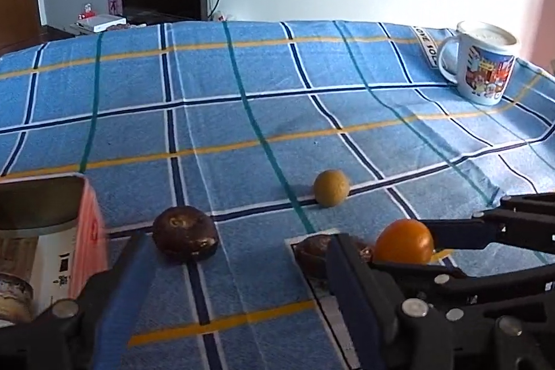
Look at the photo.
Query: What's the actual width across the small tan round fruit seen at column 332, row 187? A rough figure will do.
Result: About 1 inch
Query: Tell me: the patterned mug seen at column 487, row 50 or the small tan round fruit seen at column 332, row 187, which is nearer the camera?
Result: The small tan round fruit
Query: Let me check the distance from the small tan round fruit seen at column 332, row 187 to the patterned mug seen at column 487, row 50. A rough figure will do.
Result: About 12 inches
